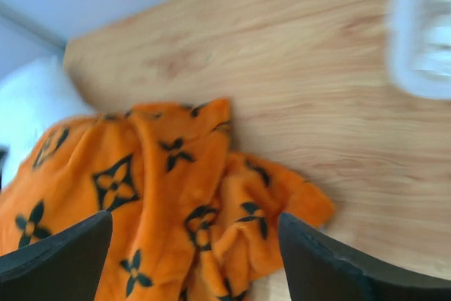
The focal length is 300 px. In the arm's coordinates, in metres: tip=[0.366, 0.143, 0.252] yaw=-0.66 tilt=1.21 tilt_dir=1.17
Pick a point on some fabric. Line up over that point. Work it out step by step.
Fabric: at (196, 206)
Spot straight below the gripper: (316, 242)
Offset right in the image ≈ -0.089 m
Offset up in the image ≈ 0.035 m
Image right, in the arm's axes = (cos(yaw), sin(yaw)) = (cos(-0.66), sin(-0.66)) = (0.790, -0.613)
Image up, in the arm's axes = (-sin(yaw), cos(yaw)) = (0.613, 0.790)
Move = offset right · image right + offset up · image up = -0.089 · (0.790, -0.613) + 0.035 · (0.613, 0.790) = (-0.049, 0.082) m
New position = tip + move = (0.366, 0.143) + (-0.049, 0.082) = (0.317, 0.225) m
Length of the move = √((-0.049)² + 0.082²) = 0.096 m
Lined up to begin with (within 0.02 m)? 0.096 ≥ 0.02, so no
